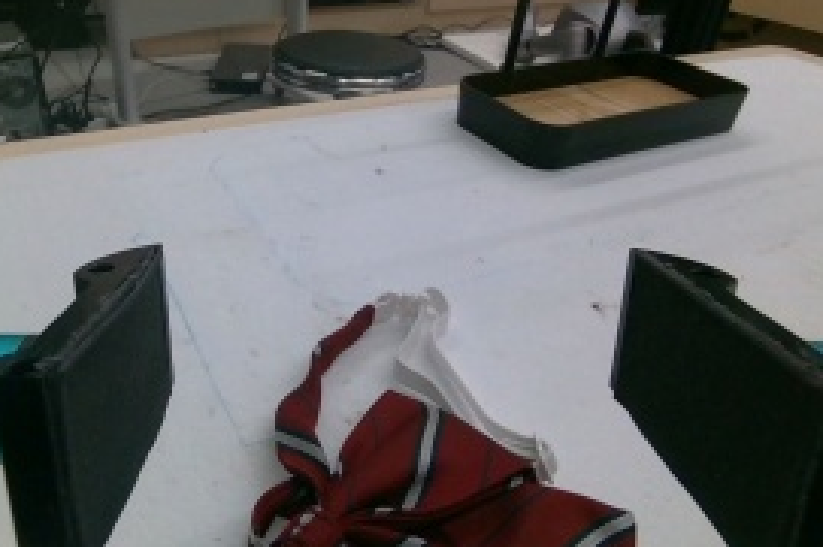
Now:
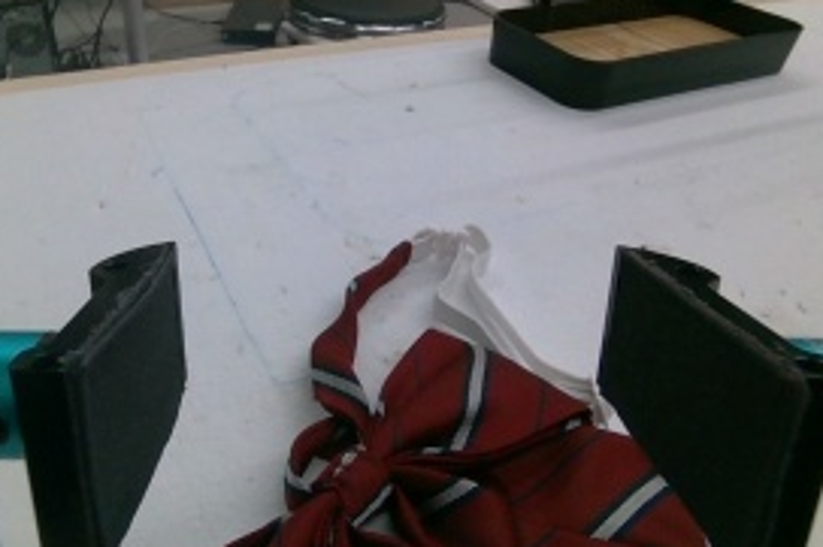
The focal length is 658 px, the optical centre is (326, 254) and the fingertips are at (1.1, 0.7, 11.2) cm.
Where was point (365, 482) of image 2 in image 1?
[321, 541]
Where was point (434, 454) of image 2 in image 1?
[386, 513]
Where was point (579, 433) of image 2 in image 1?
[522, 490]
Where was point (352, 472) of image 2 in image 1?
[309, 532]
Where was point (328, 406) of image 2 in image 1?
[290, 467]
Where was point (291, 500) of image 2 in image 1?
out of view
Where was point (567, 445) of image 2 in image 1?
[511, 502]
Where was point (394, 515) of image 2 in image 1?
out of view
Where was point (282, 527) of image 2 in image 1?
out of view
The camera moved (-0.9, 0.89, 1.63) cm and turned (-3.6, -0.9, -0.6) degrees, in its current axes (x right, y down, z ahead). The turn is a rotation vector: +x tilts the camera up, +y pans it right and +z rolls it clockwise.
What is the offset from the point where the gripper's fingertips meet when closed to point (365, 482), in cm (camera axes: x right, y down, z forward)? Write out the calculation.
Same point in image 1: (321, 541)
Lens distortion: small
Corrected for the turn = (321, 541) rotated by (3.6, 0.9, 0.6) degrees = (329, 493)
Parallax in x = 329 - 365 = -36 px
Pixels from centre = 329 - 326 = 3 px
Depth = (focal length * move right - pixels from centre * move ahead) / parallax = (658 * (-0.9) - 3 * 1.63) / (-36) = (-592.2 - 4.89) / (-36) = -597.09 / (-36) = 16.6 cm
Right of the camera = (x - centre x) * depth / focal length = (365 - 326) * 16.6 / 658 = 1.0 cm
Down from the camera = (y - centre y) * depth / focal length = (482 - 254) * 16.6 / 658 = 5.8 cm
Offset = (right, down, depth) - fingertips = (1.0, 5.8, 16.6) - (1.1, 0.7, 11.2) = (-0.1, 5.1, 5.4) cm
Between the fingers? no
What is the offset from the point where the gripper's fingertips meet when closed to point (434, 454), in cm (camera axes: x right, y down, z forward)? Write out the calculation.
Same point in image 1: (386, 513)
Lens distortion: small
Corrected for the turn = (386, 513) rotated by (3.6, 0.9, 0.6) degrees = (393, 467)
Parallax in x = 393 - 434 = -41 px
Pixels from centre = 393 - 326 = 67 px
Depth = (focal length * move right - pixels from centre * move ahead) / parallax = (658 * (-0.9) - 67 * 1.63) / (-41) = (-592.2 - 109.21) / (-41) = -701.41 / (-41) = 17.1 cm
Right of the camera = (x - centre x) * depth / focal length = (434 - 326) * 17.1 / 658 = 2.8 cm
Down from the camera = (y - centre y) * depth / focal length = (454 - 254) * 17.1 / 658 = 5.2 cm
Offset = (right, down, depth) - fingertips = (2.8, 5.2, 17.1) - (1.1, 0.7, 11.2) = (1.7, 4.5, 5.9) cm
Between the fingers? no
